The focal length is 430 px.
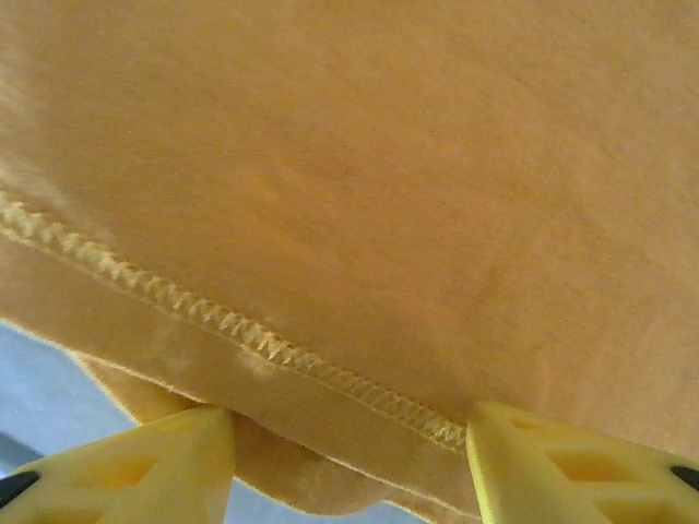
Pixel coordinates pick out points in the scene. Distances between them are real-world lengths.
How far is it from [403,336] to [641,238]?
59 millimetres

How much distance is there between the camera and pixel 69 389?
3.91 inches

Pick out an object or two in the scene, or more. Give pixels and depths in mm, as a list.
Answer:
- shirt (360,164): 85 mm

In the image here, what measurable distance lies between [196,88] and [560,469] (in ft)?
0.300

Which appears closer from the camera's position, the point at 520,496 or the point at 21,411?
the point at 520,496

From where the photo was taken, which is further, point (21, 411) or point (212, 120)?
point (21, 411)

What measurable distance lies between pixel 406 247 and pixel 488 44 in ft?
0.139

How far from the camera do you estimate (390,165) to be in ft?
0.282

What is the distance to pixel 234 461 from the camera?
91 millimetres

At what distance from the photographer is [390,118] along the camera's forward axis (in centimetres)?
8.4

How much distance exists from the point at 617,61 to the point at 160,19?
8.8 centimetres

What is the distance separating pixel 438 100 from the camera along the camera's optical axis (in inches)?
3.31

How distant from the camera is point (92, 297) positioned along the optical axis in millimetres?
73

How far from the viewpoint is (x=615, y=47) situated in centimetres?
8.5

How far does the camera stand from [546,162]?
8.9cm

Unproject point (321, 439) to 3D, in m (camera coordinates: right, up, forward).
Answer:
(-0.005, -0.036, 0.089)

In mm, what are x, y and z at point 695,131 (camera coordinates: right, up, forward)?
(75, 28, 91)
